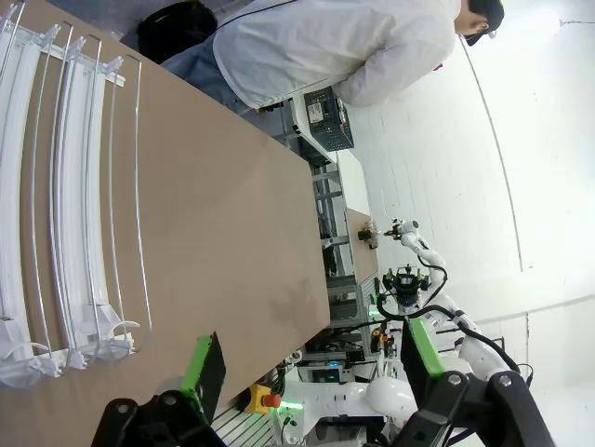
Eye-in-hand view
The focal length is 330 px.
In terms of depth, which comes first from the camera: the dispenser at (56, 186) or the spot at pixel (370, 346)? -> dispenser at (56, 186)
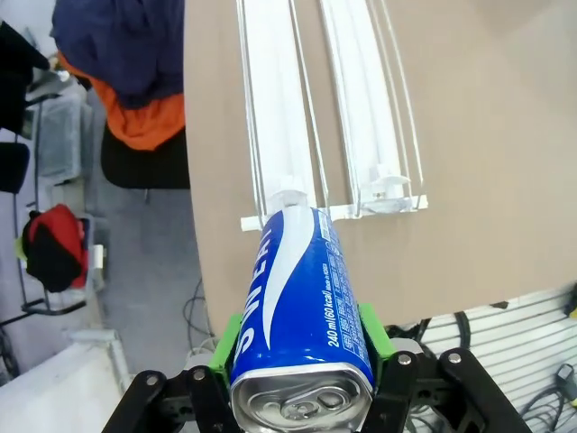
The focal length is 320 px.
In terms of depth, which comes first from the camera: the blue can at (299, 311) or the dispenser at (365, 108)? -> blue can
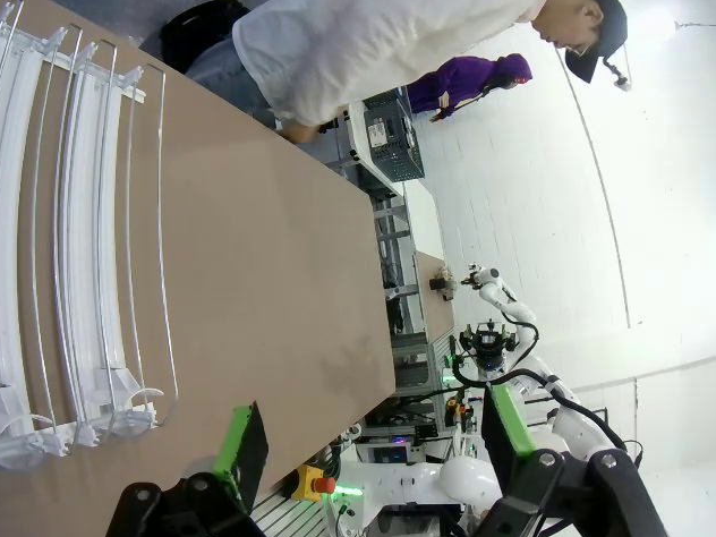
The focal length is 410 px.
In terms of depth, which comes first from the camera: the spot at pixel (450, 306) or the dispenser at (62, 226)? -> dispenser at (62, 226)
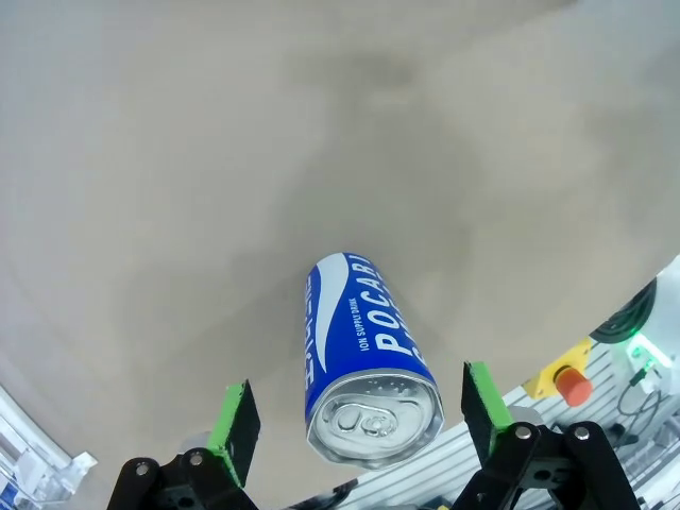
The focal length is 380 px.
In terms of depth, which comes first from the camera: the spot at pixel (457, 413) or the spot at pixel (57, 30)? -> spot at pixel (57, 30)
